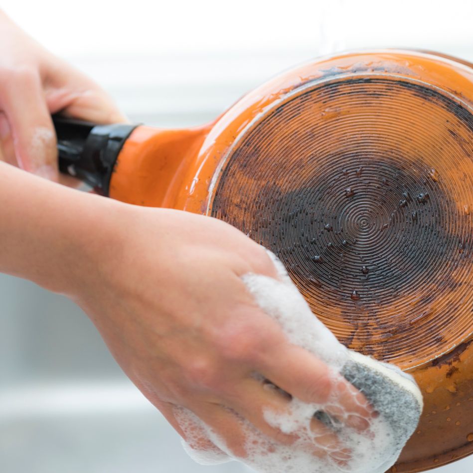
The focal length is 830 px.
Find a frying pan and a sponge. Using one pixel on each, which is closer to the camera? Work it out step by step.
Frying pan: at (397, 221), depth ≈ 41.7 cm
Sponge: at (300, 414), depth ≈ 35.0 cm
Depths: 35.0 < 41.7
Closer: sponge
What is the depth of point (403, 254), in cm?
41.4
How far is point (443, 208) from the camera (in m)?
0.41
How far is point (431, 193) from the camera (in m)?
0.42
